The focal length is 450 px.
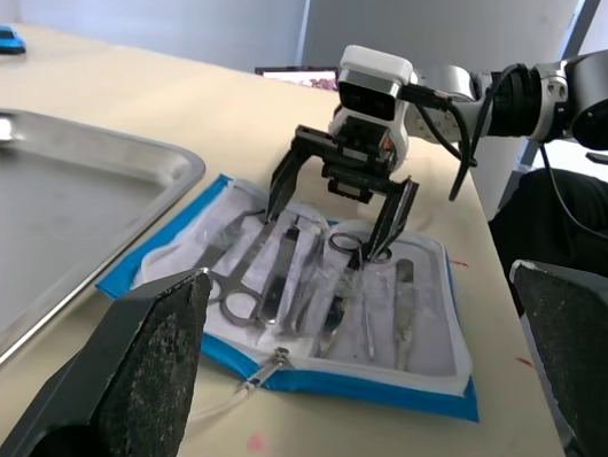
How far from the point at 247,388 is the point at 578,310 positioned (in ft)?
0.51

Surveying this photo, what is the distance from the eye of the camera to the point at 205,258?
0.27 meters

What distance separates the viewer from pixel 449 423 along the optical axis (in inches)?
7.87

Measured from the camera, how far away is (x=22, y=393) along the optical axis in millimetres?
180

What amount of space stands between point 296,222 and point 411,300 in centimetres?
10.2

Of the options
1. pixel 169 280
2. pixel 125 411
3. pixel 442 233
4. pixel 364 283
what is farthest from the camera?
pixel 442 233

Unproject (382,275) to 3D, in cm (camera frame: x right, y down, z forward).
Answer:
(5.1, 3.0, 29.2)

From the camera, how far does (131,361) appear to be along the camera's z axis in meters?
0.06

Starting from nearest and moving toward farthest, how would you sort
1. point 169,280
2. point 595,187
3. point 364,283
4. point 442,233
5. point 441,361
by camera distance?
point 169,280 → point 441,361 → point 364,283 → point 442,233 → point 595,187

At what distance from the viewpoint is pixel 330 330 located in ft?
0.78

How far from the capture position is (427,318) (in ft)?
0.85

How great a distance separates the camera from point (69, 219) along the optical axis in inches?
11.95

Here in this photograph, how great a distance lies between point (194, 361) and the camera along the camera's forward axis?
0.09 metres

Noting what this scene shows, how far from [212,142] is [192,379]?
39.6 cm

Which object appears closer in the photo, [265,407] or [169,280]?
[169,280]

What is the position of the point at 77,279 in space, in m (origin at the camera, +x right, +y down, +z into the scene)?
(-0.113, 0.026, 0.230)

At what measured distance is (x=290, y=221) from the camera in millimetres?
328

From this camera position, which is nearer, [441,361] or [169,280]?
[169,280]

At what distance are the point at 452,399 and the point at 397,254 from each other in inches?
5.17

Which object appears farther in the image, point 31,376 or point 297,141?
point 297,141

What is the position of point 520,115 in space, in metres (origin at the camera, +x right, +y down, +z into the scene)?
(0.189, -0.099, 0.388)

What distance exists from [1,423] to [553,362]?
0.19m

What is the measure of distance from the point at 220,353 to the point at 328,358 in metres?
0.05
